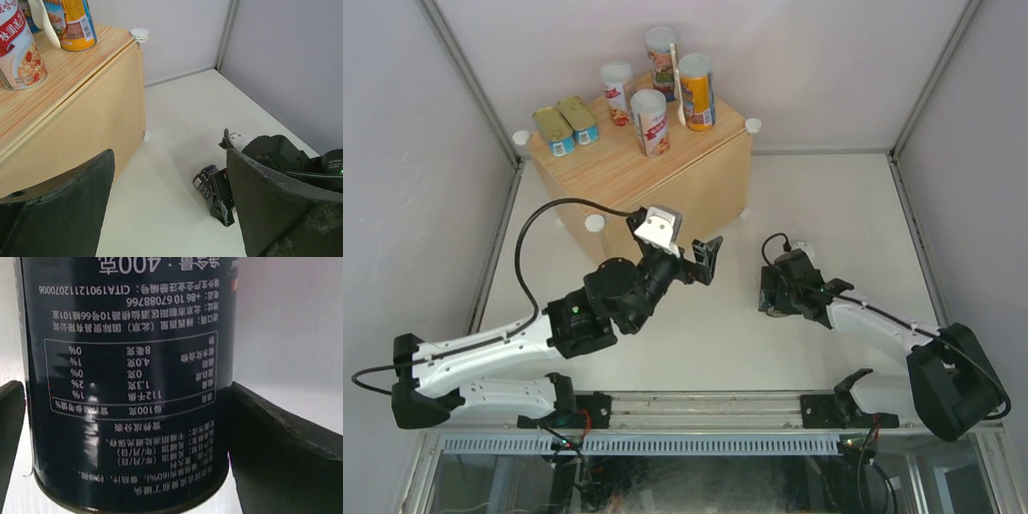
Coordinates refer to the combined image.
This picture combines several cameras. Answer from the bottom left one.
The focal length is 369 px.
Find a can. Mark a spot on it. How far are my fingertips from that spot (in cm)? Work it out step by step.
Where the fingertips would meet: at (121, 388), depth ≈ 14.9 cm
Can: at (124, 310), depth ≈ 9.4 cm
Ahead = object depth − fingertip depth = 9.4 − 14.9 = -5.5 cm
Right of the fingertips ≈ 0.1 cm
Down from the fingertips ≈ -2.6 cm
Distance = √(ahead² + right² + down²) = √((-5.5)² + 0.1² + (-2.6)²) = 6.1 cm
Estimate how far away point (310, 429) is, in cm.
9.3
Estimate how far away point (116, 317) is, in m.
0.094
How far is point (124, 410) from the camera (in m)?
0.101
